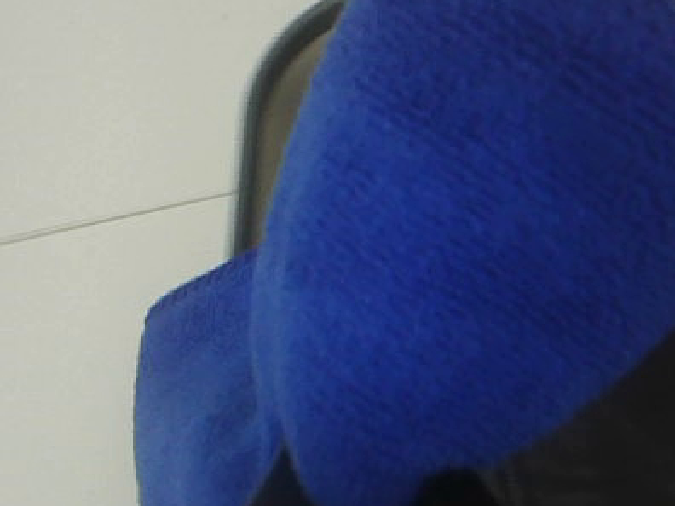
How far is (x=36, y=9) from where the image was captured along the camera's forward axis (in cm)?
60.0

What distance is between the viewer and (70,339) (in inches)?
20.35

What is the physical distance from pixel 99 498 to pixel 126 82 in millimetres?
263

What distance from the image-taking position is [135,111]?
0.556 metres

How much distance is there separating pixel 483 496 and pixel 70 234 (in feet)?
1.590

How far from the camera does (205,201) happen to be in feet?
1.729

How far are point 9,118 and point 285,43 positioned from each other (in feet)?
0.843

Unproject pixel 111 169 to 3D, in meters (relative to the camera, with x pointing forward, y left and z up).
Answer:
(0.546, 0.143, 0.053)

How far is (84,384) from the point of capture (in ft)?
1.659

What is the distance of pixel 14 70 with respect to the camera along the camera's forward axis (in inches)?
23.13

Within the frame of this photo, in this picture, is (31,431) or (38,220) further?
(38,220)

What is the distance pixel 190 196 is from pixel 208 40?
0.109m

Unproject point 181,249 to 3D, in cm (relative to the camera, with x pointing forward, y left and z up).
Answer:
(52.0, 9.5, 0.2)

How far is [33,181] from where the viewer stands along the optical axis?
0.556 meters

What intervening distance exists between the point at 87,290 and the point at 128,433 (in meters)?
0.094

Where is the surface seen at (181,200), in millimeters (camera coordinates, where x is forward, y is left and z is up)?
(529, 96, 33)

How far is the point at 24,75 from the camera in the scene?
584mm

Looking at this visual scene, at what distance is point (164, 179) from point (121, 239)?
4.5 centimetres

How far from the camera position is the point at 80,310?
20.54 inches

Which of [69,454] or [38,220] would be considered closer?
[69,454]
